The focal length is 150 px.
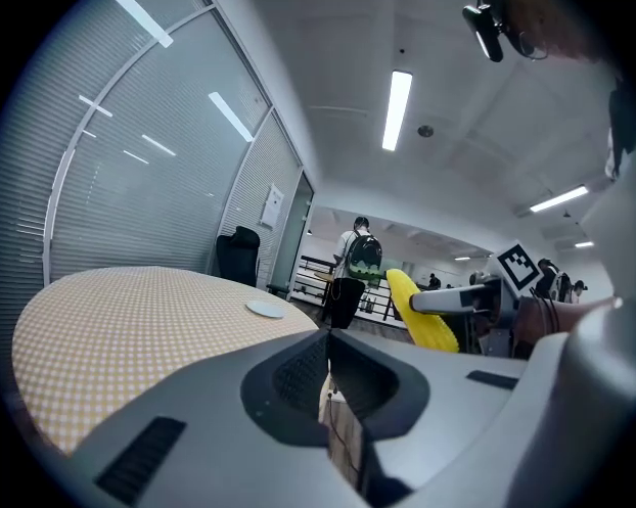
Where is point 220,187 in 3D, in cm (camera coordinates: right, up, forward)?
(-76.0, 51.5, 103.8)

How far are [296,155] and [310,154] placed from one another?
50.2cm

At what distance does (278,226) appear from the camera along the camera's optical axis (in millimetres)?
2073

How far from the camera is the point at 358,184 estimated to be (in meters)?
3.06

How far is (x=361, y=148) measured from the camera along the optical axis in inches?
109.32

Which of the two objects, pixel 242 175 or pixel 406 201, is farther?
pixel 406 201

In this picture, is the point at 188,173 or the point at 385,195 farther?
the point at 385,195

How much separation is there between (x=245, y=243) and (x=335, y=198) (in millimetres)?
2377

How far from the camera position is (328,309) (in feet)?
8.02

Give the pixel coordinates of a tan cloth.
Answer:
(127, 311)

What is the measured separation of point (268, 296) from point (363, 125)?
2.98m

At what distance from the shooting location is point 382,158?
2.89m

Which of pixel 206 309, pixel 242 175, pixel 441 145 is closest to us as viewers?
pixel 206 309

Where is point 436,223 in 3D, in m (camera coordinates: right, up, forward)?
(2.444, 0.640, 2.700)

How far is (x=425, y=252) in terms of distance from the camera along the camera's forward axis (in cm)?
424.9

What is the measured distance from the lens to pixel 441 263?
4.14 metres

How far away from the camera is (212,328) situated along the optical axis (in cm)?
37.6

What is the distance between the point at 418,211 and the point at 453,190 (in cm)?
104.9
